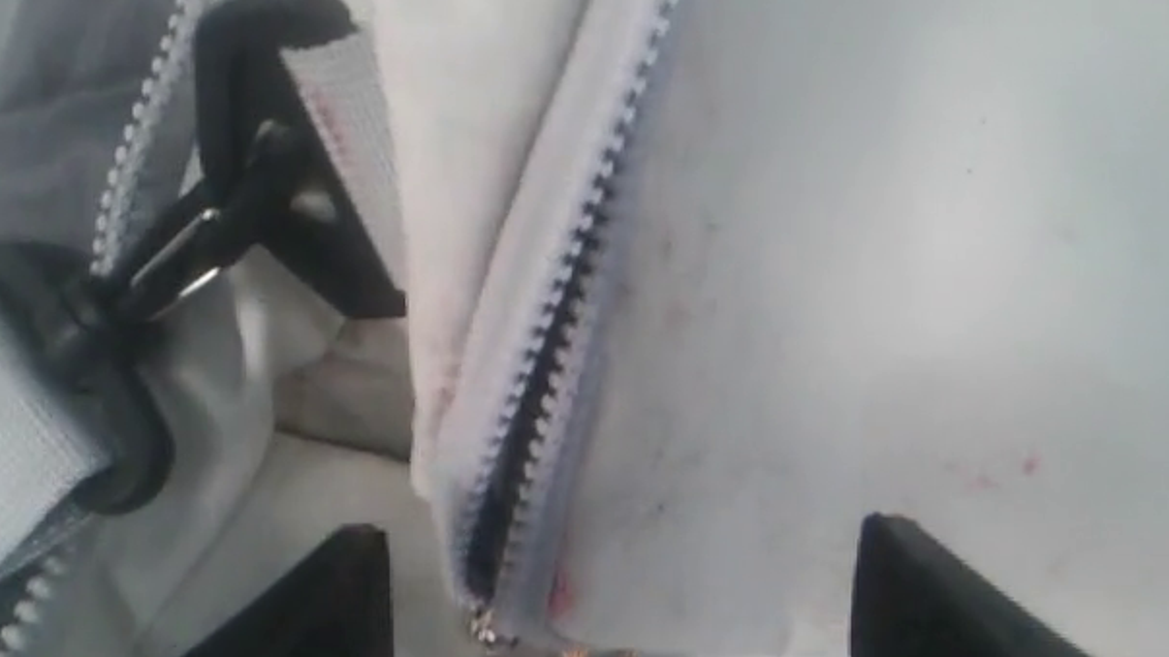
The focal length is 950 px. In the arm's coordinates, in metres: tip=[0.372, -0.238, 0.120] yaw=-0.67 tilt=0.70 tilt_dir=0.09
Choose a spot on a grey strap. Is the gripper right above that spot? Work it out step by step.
Grey strap: pixel (43, 450)
Where the gripper would land: (399, 522)
Gap right in the image ~ -0.062 m
Gap up in the image ~ 0.015 m
Image right, in the arm's axes = (cos(yaw), sin(yaw)) = (cos(-0.67), sin(-0.67)) = (0.784, -0.621)
Image up, in the arm's axes = (-sin(yaw), cos(yaw)) = (0.621, 0.784)
Move = gap right * image right + gap up * image up = -0.062 * (0.784, -0.621) + 0.015 * (0.621, 0.784) = (-0.039, 0.050) m
Target = tip + move = (0.372, -0.238) + (-0.039, 0.050) = (0.333, -0.188) m
Length of the move = sqrt((-0.039)**2 + 0.050**2) = 0.063 m
Lined up (within 0.02 m)? 0.063 >= 0.02, so no
